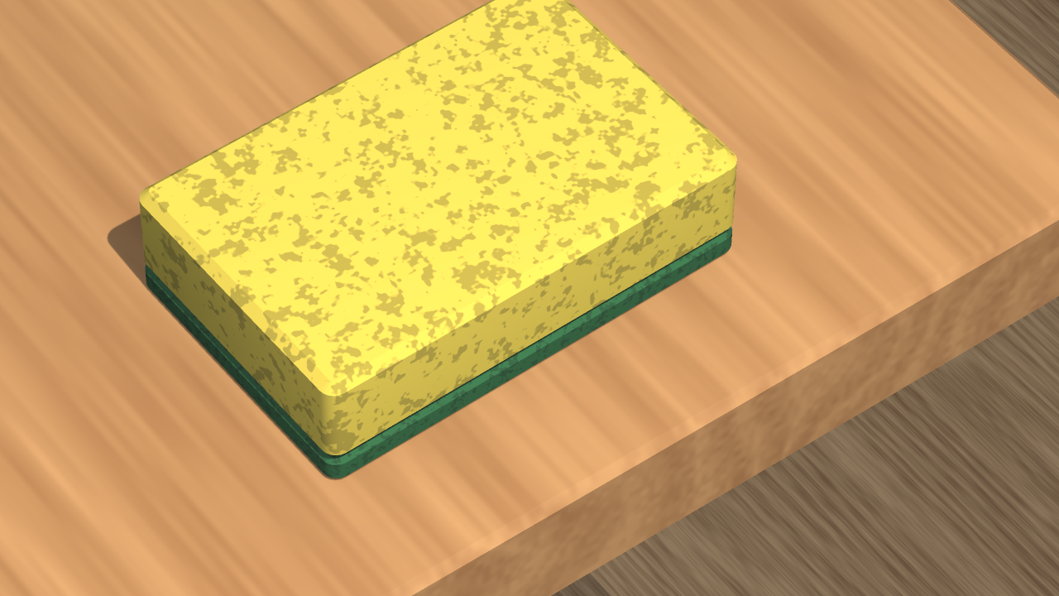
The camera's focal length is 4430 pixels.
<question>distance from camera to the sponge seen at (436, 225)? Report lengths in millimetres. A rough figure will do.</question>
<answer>855</answer>
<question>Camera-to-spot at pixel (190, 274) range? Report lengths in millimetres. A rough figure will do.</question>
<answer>856</answer>
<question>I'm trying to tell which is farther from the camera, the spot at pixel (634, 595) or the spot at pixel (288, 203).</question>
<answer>spot at pixel (634, 595)</answer>
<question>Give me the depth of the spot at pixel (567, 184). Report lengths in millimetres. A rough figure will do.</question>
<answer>862</answer>
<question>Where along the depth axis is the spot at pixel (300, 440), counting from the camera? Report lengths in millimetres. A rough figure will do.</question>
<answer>851</answer>
